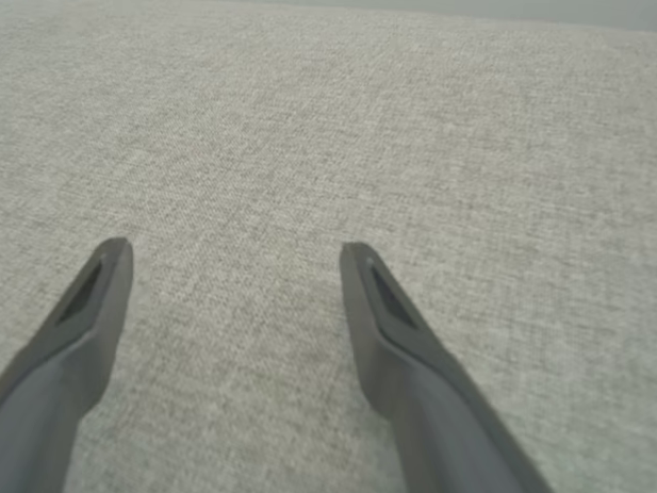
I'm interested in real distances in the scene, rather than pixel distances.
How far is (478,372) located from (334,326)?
0.088 ft

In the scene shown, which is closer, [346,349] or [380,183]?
[346,349]

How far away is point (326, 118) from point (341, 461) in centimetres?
10.9

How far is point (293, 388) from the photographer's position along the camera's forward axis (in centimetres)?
9.9

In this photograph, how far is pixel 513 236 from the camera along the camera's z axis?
0.426 feet

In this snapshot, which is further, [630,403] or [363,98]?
[363,98]

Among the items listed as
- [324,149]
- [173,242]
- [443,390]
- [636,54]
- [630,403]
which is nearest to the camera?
[443,390]

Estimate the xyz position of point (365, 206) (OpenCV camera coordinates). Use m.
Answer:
(0.009, -0.010, 0.137)

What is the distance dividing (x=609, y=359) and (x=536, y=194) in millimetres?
48

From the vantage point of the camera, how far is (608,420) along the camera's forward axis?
0.10m

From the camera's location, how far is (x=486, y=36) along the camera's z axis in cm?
22.3

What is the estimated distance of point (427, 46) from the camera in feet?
0.70

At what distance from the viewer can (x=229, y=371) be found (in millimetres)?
101

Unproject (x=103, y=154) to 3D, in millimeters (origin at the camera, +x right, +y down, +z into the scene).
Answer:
(-71, -29, 154)

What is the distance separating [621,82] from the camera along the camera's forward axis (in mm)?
190

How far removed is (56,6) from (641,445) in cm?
34.1

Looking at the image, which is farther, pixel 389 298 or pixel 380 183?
pixel 380 183

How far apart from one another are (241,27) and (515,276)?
0.585 feet

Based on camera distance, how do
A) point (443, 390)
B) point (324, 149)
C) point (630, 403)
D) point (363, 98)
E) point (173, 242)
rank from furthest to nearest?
point (363, 98) > point (324, 149) > point (173, 242) > point (630, 403) > point (443, 390)

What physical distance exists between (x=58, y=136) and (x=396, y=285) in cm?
13.0

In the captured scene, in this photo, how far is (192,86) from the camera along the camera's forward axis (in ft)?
0.61

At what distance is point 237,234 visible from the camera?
0.421 ft

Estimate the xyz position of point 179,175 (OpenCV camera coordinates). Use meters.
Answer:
(-0.043, -0.021, 0.146)
